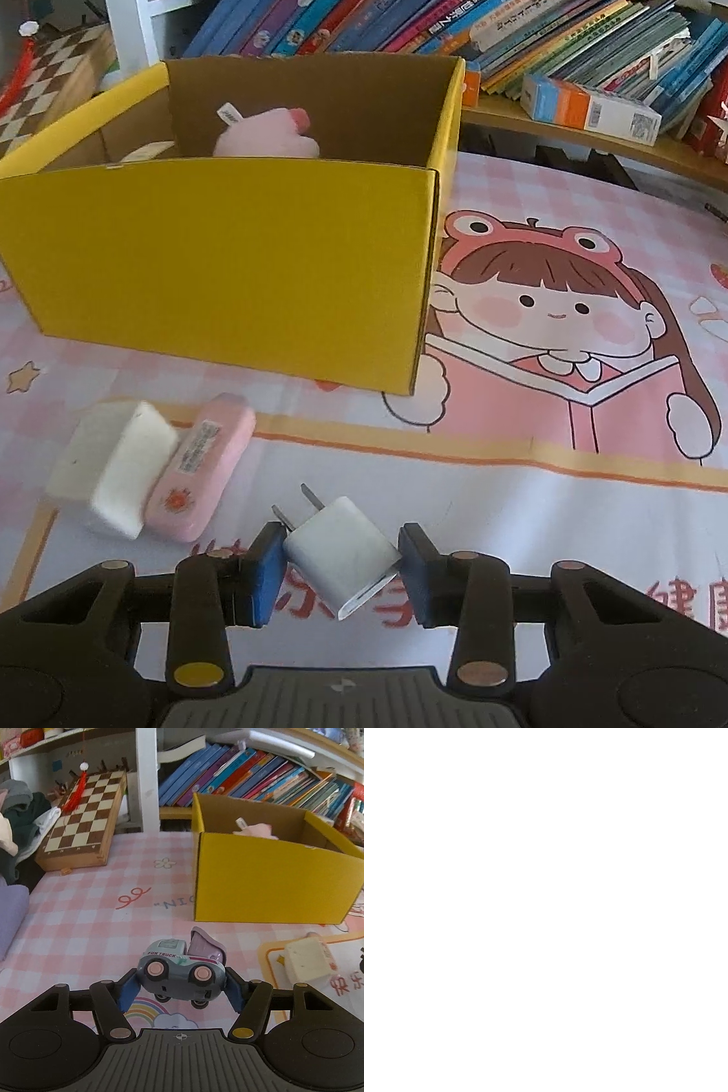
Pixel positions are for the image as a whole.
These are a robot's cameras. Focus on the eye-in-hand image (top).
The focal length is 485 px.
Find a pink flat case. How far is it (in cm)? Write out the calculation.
Position in the image: (201, 474)
Opposite edges: (174, 453), (228, 481)
Size in the image = sqrt((228 - 174)**2 + (481 - 453)**2) = 61 px
True size ~ 2.6 cm
Distance from the camera = focal length * true size / size in the image = 485 * 2.6 / 61 = 20.7 cm
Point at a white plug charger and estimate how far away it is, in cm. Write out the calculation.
Position in the image: (342, 548)
Opposite edges: (298, 572), (365, 515)
Size in the image = sqrt((365 - 298)**2 + (572 - 515)**2) = 88 px
True size ~ 2.6 cm
Distance from the camera = focal length * true size / size in the image = 485 * 2.6 / 88 = 14.3 cm
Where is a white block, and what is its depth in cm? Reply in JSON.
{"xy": [112, 470], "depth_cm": 17.2}
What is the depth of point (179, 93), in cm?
31.5
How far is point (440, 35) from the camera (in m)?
0.377
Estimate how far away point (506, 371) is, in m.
0.243
